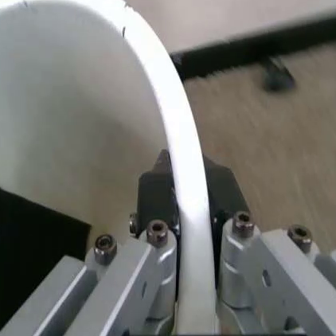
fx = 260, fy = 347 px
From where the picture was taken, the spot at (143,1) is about 34.2 centimeters away.
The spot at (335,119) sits 41.8 centimeters from the camera.
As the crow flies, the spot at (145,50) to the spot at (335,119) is 39.6 centimeters.
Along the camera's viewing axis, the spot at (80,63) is 16.4 centimeters out.
